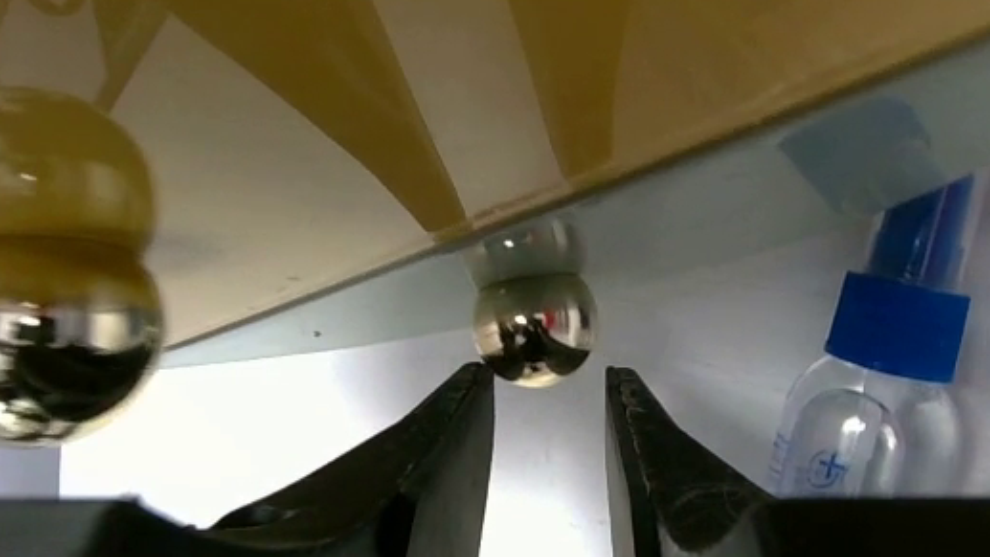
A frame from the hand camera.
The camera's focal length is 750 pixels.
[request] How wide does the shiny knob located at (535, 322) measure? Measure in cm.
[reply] 2.2 centimeters or so.
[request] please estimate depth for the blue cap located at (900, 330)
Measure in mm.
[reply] 133 millimeters or so.
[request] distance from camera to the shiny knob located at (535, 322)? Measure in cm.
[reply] Approximately 13.2 centimeters.
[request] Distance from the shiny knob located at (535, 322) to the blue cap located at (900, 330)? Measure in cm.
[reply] I'd say 6.5 centimeters.
